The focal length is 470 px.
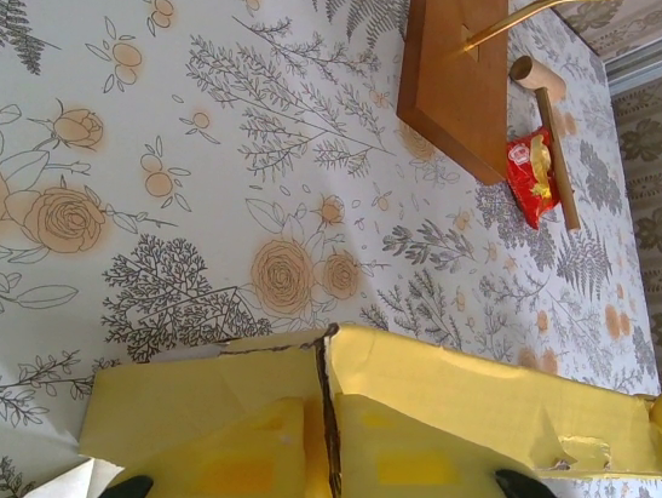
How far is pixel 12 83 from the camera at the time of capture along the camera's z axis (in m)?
0.177

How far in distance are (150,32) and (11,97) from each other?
0.074 metres

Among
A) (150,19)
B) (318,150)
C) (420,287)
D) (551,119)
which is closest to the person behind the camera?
(150,19)

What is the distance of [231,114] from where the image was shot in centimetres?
24.4

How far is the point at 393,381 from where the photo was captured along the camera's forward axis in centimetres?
10.3

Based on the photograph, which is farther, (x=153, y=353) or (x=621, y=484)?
(x=621, y=484)

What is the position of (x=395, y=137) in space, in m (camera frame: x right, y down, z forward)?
(0.045, -0.079, 0.336)

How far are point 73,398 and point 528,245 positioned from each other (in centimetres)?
39.4

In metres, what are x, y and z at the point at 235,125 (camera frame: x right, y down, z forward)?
(-0.050, -0.065, 0.245)

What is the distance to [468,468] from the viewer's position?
6.5cm

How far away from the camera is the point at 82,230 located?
0.185 m

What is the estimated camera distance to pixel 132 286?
194 millimetres

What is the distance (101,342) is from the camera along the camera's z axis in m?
0.182

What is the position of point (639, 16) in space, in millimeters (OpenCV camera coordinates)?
(422, -318, 655)

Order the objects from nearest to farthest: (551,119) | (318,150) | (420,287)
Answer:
1. (318,150)
2. (420,287)
3. (551,119)

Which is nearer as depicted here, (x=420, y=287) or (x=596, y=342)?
(x=420, y=287)

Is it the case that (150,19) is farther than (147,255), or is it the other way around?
(150,19)

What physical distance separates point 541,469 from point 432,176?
251 mm

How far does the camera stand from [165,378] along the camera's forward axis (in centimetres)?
13.2

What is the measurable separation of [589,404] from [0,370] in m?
0.204

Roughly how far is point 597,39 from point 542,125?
0.325 meters

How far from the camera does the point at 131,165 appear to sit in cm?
20.3

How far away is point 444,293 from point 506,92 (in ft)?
0.691
